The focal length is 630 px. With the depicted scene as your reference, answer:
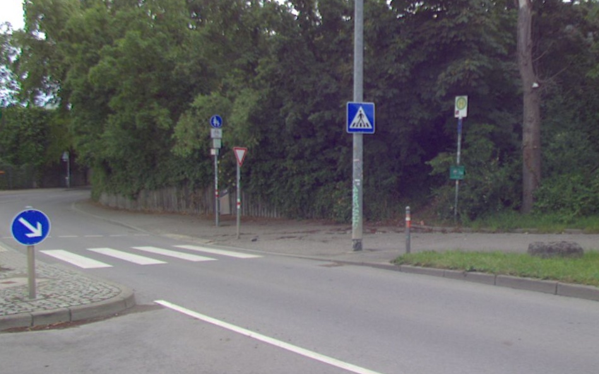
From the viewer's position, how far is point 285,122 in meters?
21.2

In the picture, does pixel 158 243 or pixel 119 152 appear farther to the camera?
pixel 119 152

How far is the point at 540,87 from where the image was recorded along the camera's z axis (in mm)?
15724

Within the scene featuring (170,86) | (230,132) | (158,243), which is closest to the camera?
(158,243)

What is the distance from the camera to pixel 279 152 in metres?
21.6

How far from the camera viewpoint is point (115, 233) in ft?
74.9

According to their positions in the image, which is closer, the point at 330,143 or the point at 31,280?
the point at 31,280

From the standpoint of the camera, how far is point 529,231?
14793 mm

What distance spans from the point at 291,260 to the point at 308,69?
8.33 metres

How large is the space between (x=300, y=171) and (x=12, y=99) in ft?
118

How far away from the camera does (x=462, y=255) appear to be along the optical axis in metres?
11.1

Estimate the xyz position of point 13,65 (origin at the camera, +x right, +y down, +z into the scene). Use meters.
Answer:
(-18.65, -7.86, 44.18)

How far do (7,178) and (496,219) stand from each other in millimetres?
58807

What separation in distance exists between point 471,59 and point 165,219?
50.7 feet

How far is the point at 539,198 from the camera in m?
15.5

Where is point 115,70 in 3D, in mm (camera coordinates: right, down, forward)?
(-7750, -4840, 28069)

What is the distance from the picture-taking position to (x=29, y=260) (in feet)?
46.9

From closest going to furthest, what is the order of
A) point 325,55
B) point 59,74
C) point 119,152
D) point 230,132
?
point 325,55
point 230,132
point 119,152
point 59,74

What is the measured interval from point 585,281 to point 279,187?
1501cm

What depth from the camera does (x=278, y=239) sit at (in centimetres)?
1754

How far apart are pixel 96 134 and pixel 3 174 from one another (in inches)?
1449

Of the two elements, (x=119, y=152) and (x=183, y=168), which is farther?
(x=119, y=152)

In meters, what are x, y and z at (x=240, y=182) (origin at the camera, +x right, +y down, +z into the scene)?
(-2.10, -0.16, 23.42)
